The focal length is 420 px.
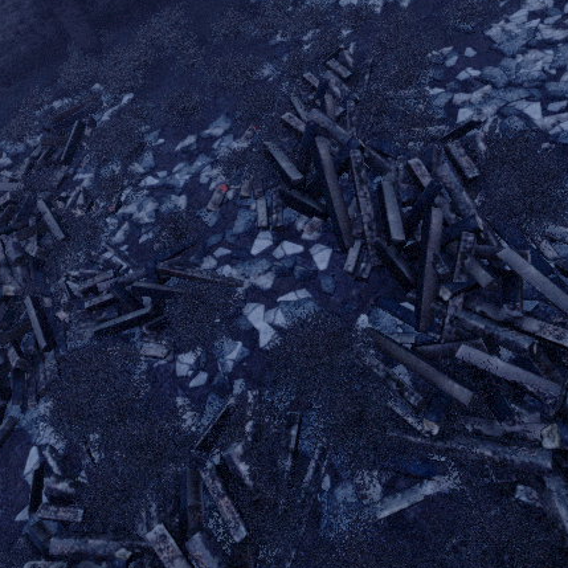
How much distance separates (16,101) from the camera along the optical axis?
12.8 m

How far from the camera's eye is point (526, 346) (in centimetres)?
465

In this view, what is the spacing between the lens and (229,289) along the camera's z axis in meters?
6.47

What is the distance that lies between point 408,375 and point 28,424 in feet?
18.3

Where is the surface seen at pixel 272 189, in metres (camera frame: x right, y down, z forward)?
(-0.24, -1.68, 7.46)

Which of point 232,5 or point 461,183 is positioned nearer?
point 461,183

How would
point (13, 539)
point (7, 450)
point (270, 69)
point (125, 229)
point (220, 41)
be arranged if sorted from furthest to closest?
1. point (220, 41)
2. point (270, 69)
3. point (125, 229)
4. point (7, 450)
5. point (13, 539)

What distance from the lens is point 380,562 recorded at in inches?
162

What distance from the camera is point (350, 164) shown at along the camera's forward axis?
663 centimetres

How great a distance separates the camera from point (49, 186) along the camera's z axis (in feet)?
30.7

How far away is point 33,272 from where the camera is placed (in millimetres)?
7698

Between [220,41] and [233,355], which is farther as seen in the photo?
[220,41]

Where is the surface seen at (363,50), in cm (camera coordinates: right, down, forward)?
(166, -496, 893)

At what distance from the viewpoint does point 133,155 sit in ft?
29.8

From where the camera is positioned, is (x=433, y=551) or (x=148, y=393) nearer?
(x=433, y=551)

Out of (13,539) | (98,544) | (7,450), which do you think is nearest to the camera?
(98,544)

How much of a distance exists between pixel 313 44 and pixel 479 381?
7.75m

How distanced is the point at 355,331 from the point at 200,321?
2.34 metres

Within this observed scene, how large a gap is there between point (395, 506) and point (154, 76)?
443 inches

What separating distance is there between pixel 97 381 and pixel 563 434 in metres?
5.45

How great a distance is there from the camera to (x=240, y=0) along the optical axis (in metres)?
11.9

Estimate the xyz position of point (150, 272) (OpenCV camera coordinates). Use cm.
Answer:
(-219, -20, 674)

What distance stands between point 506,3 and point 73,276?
381 inches
